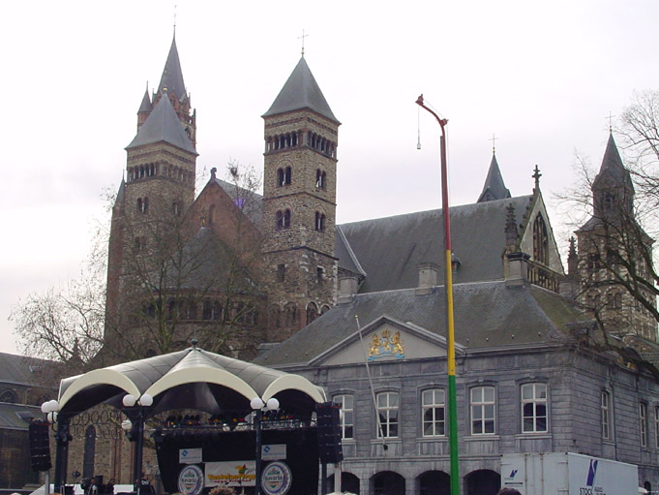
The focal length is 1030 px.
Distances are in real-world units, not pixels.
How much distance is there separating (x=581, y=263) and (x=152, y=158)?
43.2 m

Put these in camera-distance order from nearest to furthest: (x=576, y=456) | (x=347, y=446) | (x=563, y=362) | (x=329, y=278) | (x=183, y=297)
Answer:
(x=576, y=456) < (x=563, y=362) < (x=347, y=446) < (x=183, y=297) < (x=329, y=278)

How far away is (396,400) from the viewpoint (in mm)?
42212

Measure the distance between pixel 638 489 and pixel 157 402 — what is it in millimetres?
16422

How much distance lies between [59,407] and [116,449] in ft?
130

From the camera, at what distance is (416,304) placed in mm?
45960

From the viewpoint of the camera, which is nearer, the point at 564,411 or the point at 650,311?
the point at 650,311

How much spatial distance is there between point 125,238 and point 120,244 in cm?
240

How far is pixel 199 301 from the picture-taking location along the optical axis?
51.2 meters

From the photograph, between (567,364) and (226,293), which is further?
(226,293)

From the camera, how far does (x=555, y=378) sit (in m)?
37.3

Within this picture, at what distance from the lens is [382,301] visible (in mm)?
47338

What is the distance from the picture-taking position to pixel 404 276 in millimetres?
63958

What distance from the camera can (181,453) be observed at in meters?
29.6

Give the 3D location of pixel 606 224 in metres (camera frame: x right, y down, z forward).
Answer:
(8.77, -0.74, 32.54)

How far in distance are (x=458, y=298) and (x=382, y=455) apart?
7.87 m

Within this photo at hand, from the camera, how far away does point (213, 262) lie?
5573cm

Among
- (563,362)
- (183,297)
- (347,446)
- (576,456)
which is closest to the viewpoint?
(576,456)

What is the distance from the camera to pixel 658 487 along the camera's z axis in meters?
45.2

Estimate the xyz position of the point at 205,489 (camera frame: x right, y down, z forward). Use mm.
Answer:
(-3496, 6828, 28993)

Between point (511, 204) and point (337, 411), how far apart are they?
40.3 m

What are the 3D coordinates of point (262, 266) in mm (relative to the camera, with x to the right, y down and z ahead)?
(-3678, 1066, 56571)

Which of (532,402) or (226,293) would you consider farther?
(226,293)
